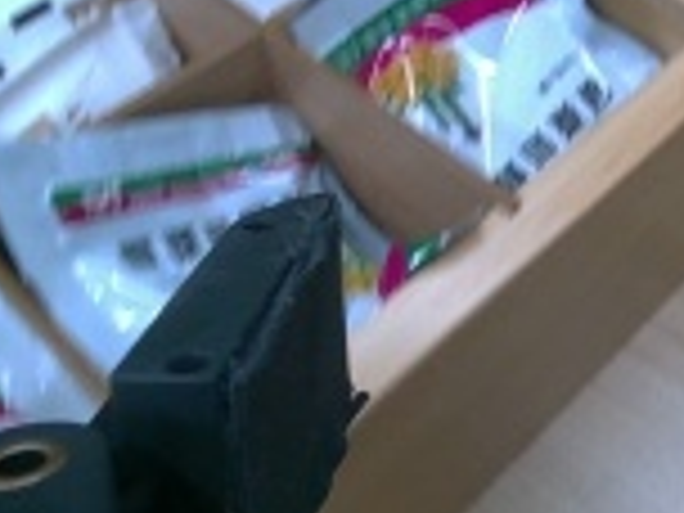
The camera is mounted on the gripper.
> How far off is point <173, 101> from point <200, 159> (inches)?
0.5 in
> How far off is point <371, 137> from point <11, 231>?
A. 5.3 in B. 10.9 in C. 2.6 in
C. 2.6 in
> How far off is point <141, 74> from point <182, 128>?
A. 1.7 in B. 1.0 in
A. 1.7 in
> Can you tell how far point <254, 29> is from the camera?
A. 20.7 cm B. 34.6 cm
A. 20.7 cm
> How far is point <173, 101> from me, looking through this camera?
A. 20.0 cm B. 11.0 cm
A. 20.0 cm
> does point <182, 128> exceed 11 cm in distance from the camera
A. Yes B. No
A. Yes
